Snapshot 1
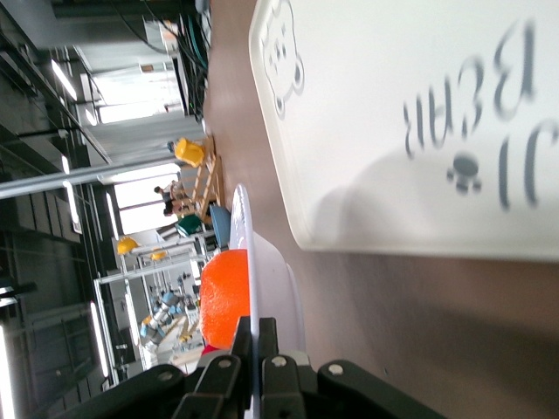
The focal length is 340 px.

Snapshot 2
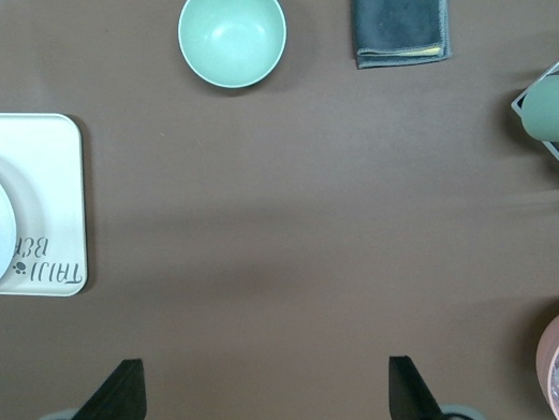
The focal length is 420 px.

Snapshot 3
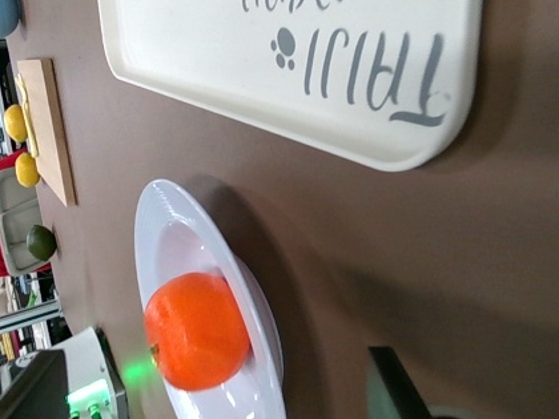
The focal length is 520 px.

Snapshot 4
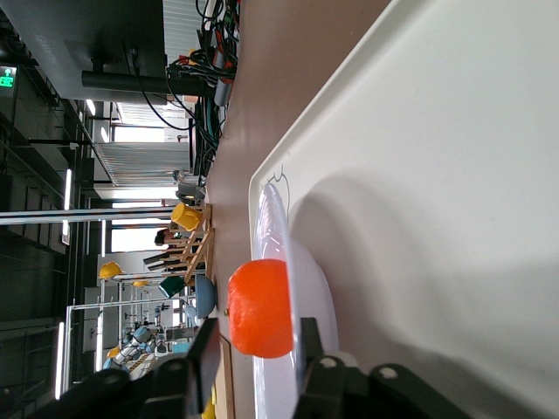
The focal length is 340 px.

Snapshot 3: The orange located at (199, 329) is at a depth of 31.3 cm.
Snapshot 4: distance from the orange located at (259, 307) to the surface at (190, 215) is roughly 90.5 cm
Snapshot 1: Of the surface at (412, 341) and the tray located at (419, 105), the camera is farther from the surface at (412, 341).
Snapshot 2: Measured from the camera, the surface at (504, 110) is 54.6 cm away.
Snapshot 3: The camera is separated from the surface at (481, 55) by 15.6 cm.
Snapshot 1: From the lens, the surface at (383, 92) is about 20.5 cm away.
